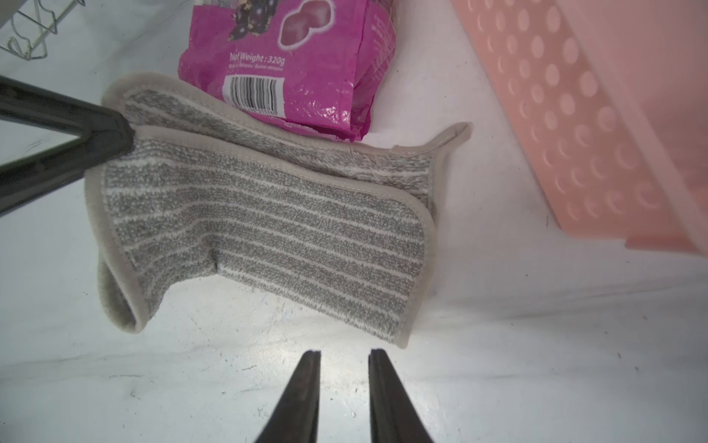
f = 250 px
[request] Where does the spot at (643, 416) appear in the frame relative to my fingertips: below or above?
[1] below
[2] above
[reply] 1
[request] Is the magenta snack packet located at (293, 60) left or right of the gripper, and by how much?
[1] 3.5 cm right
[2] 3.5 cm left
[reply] 2
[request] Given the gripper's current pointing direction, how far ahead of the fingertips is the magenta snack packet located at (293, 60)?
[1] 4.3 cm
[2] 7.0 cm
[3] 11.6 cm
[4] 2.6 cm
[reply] 3
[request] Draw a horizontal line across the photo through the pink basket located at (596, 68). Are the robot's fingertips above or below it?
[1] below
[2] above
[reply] 1
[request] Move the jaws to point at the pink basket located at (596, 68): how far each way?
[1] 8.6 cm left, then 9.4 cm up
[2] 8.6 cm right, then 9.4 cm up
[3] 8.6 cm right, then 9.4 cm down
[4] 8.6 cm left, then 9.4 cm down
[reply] 2
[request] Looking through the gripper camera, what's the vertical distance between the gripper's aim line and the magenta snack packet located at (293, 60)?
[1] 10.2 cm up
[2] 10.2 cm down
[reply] 1
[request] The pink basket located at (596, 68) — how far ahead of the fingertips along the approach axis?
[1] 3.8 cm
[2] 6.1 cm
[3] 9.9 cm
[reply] 1
